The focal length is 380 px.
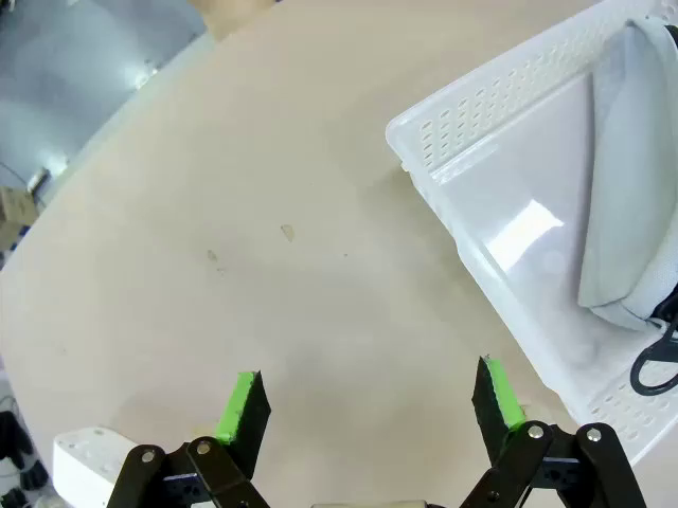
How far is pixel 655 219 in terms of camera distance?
201 mm

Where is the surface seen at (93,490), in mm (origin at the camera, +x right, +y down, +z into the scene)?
(-174, 149, 192)

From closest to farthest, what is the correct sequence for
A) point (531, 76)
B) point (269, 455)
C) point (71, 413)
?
point (531, 76)
point (269, 455)
point (71, 413)

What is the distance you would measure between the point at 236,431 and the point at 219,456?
0.014m

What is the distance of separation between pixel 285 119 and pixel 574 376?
0.895 feet

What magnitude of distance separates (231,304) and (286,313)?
42mm

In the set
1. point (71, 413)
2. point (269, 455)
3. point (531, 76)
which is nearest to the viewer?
point (531, 76)

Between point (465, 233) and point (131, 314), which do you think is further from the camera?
point (131, 314)

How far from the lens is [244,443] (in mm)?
104

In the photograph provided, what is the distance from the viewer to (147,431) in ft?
0.862

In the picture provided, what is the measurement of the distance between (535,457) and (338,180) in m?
0.214

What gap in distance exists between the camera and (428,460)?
8.97 inches

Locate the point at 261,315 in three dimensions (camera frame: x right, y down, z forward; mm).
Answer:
(-58, 29, 255)

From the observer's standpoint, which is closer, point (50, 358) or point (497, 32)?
point (497, 32)

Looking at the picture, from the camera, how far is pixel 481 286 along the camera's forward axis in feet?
0.555

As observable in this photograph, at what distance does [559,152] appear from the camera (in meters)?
0.232

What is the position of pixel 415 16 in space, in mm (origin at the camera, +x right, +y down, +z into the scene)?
(56, -210, 259)

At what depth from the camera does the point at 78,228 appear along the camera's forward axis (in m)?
0.294

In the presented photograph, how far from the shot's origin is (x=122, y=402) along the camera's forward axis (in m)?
0.269

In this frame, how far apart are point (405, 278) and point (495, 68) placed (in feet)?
0.454

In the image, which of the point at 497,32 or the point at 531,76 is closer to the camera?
the point at 531,76

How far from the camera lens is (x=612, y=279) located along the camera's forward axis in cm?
20.4

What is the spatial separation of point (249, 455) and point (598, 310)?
0.714 feet
